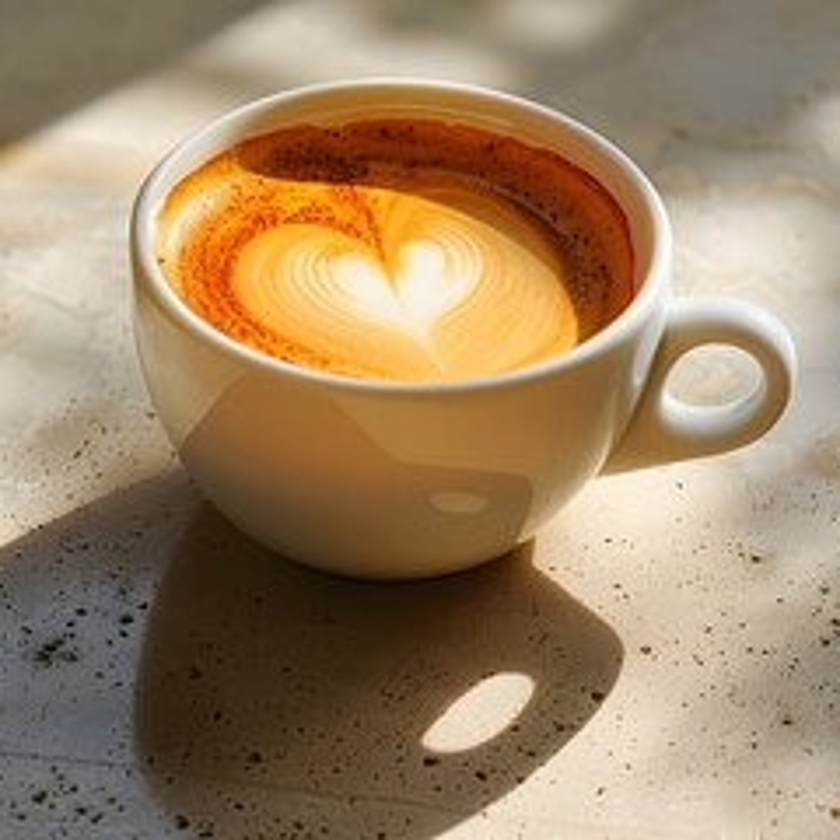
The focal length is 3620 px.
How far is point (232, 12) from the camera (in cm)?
82.2
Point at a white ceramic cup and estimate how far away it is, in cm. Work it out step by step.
Location: (453, 432)
Edge pixels: (152, 390), (789, 362)
Size in pixels = sqrt((789 - 152)**2 + (390 - 362)**2) = 638 px
Real size ~ 11.0 cm
Distance = focal length * real size / size in pixels = 3620 * 11.0 / 638 = 62.4 cm
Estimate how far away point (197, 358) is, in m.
0.623
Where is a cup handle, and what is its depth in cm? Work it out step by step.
Location: (694, 421)
Edge pixels: (624, 470), (771, 316)
Size in pixels = sqrt((771 - 624)**2 + (470 - 316)**2) = 213 px
Real size ~ 3.8 cm
Distance = focal length * real size / size in pixels = 3620 * 3.8 / 213 = 64.6 cm
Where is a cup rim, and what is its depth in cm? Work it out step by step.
Location: (446, 106)
Edge pixels: (138, 190), (670, 225)
Size in pixels = sqrt((670 - 138)**2 + (225 - 190)**2) = 533 px
Real size ~ 9.9 cm
Distance = focal length * real size / size in pixels = 3620 * 9.9 / 533 = 67.2 cm
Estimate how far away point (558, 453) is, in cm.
62.3
